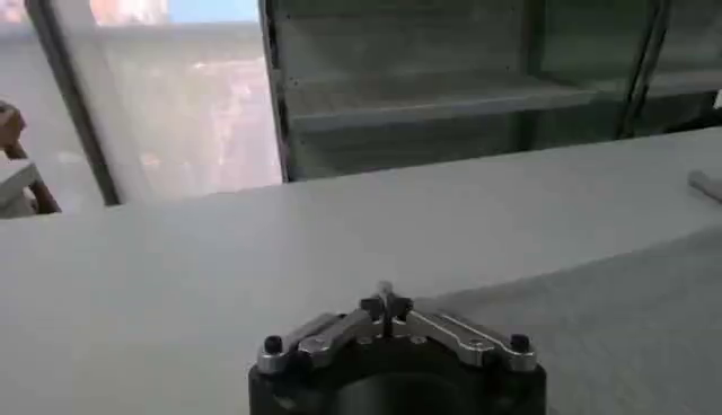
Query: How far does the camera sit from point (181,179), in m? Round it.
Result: 1.52 m, roughly.
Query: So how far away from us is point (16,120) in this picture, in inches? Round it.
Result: Somewhere near 41 in.
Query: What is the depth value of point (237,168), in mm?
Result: About 1542 mm.
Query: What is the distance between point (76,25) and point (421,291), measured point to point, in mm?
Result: Approximately 1548 mm.
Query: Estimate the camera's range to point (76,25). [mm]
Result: Roughly 1231 mm from the viewpoint.
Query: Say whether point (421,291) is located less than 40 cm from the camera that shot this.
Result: yes
